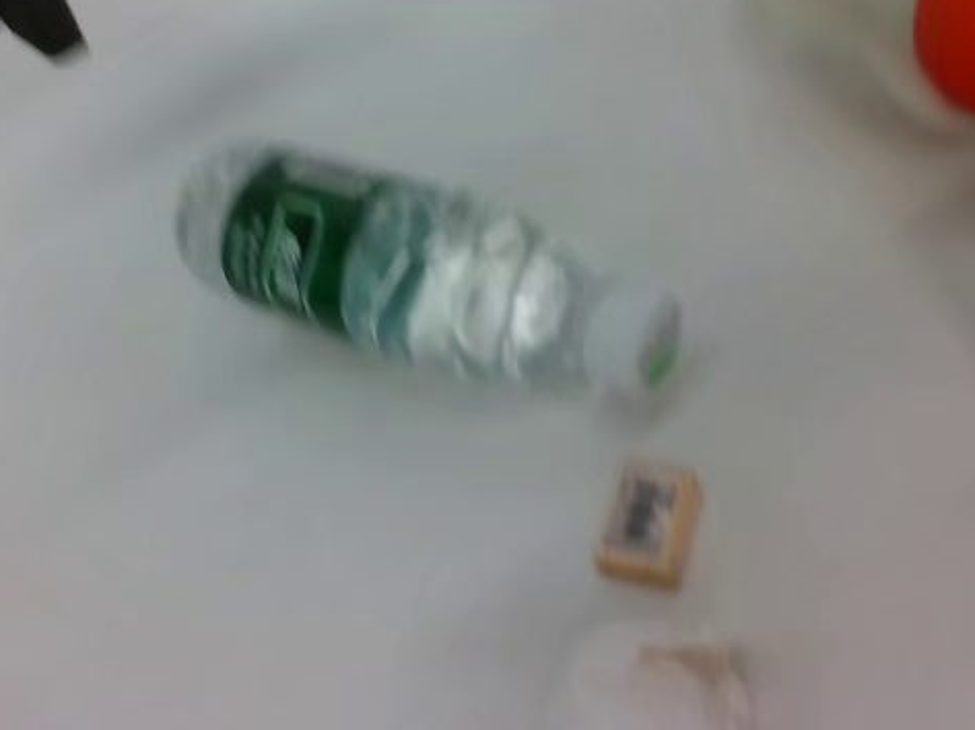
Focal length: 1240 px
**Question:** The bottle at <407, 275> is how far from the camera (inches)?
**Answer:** 15.1in

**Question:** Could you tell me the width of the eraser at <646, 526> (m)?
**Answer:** 0.023m

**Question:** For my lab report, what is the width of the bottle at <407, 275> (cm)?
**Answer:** 5.7cm

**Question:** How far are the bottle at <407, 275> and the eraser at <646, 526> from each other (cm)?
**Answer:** 10.2cm

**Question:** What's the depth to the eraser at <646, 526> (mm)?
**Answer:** 346mm

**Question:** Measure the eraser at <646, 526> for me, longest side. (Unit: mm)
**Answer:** 34mm

